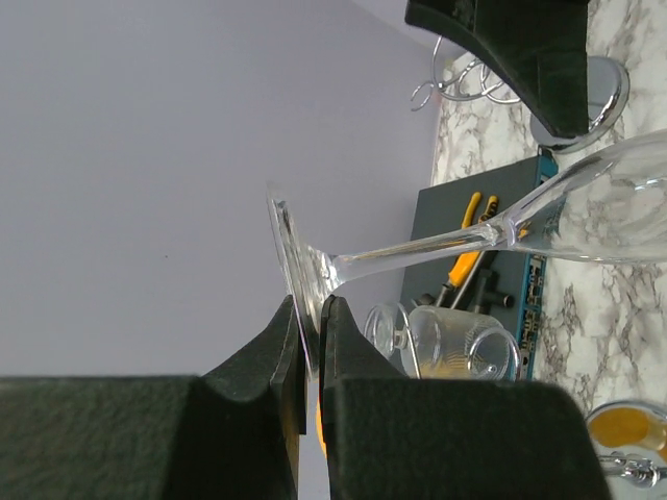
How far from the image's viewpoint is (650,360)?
46.1 cm

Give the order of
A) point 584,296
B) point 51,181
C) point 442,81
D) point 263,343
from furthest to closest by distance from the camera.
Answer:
point 442,81
point 51,181
point 584,296
point 263,343

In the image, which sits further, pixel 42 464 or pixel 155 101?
pixel 155 101

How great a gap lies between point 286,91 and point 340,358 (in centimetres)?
77.5

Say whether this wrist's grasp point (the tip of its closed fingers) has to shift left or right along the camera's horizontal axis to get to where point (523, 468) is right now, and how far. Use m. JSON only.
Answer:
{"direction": "right", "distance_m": 0.020}

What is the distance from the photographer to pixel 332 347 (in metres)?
0.095

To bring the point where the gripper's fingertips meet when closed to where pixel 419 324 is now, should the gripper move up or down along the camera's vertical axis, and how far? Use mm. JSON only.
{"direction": "down", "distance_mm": 41}

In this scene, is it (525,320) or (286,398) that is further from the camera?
(525,320)

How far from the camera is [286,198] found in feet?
2.493

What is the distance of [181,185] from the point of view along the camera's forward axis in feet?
2.209

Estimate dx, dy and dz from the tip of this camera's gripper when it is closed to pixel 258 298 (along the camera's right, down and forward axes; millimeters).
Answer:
(-130, 57, 568)

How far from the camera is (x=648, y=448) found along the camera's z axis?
1.430 feet

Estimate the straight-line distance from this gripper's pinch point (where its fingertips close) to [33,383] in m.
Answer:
0.117

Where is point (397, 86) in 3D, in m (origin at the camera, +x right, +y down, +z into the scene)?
(0.136, -0.377, 0.911)

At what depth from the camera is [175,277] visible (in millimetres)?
656

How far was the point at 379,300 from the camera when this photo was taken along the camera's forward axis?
0.827 meters

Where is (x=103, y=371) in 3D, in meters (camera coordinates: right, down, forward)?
(-0.343, 0.171, 0.596)

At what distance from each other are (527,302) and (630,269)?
131 millimetres

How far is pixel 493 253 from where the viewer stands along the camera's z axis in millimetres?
640

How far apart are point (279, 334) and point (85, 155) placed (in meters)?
0.647

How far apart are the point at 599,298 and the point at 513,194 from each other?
201 millimetres

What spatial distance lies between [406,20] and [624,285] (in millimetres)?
449

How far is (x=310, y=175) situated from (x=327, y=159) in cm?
5.4

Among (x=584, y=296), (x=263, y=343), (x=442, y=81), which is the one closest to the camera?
(x=263, y=343)

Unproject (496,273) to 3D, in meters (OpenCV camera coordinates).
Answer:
(0.246, 0.028, 0.628)

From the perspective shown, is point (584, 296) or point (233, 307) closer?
point (584, 296)

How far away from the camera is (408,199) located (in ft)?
2.923
